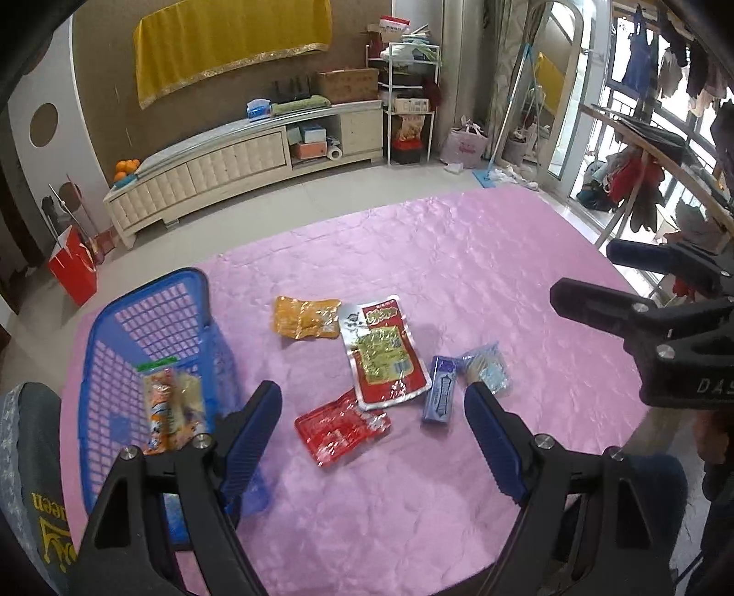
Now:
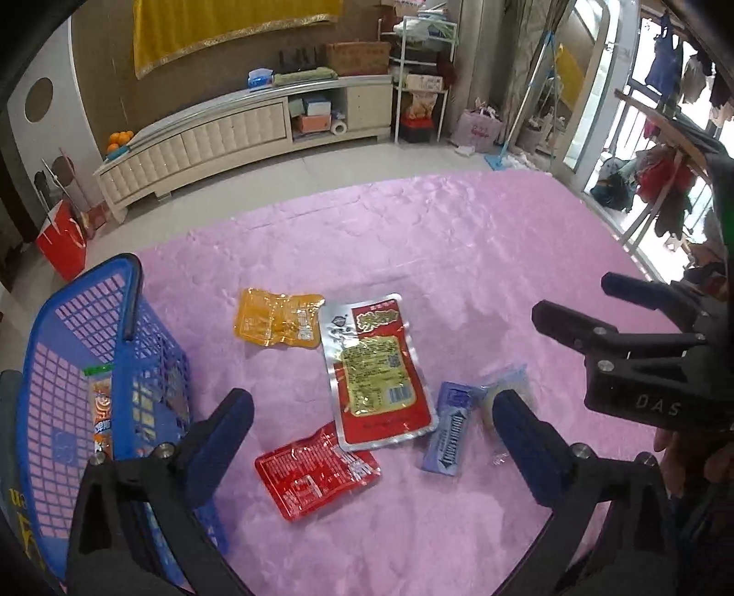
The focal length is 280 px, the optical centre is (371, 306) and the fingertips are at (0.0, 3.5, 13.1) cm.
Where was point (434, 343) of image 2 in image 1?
[426, 329]
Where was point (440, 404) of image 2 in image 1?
[432, 371]
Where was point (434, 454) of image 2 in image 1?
[430, 406]
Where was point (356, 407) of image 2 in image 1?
[370, 377]
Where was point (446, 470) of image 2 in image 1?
[440, 418]
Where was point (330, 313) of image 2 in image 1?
[345, 312]
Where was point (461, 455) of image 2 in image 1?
[451, 407]
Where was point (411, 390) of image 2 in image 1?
[410, 363]
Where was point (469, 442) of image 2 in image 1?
[457, 400]
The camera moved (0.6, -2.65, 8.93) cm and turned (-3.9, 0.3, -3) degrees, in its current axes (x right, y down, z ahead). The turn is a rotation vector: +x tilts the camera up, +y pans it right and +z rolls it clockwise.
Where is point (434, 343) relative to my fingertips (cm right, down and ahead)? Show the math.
Match in image 1: (426, 329)
Lens distortion: small
With the camera's turn undone = (426, 329) rotated by (3.9, -0.3, 3) degrees = (424, 313)
Disparity in y = 313 - 343 = -30 px
Pixels from centre = 313 - 306 = 7 px
Depth = (focal length × move down - pixels from centre × move ahead) / disparity = (280 × (-2.65) - 7 × 8.93) / (-30) = (-742 - 62.51) / (-30) = -804.51 / (-30) = 26.8 cm
Right of the camera = (x - centre x) × depth / focal length = (434 - 371) × 26.8 / 280 = 6.0 cm
Down from the camera = (y - centre y) × depth / focal length = (343 - 306) × 26.8 / 280 = 3.5 cm
Offset = (right, down, depth) - fingertips = (6.0, 3.5, 26.8) - (0.0, 3.5, 13.1) = (6.0, 0.0, 13.7) cm
Would the fingertips close on that exact spot? no
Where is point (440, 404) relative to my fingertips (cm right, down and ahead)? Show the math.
Match in image 1: (432, 371)
Lens distortion: too large to triangulate
Depth ≈ 21.6 cm
Right of the camera ≈ 5.6 cm
Down from the camera ≈ 8.0 cm
Offset = (right, down, depth) - fingertips = (5.6, 8.0, 21.6) - (0.0, 3.5, 13.1) = (5.6, 4.5, 8.5) cm
Would the fingertips close on that exact spot? no
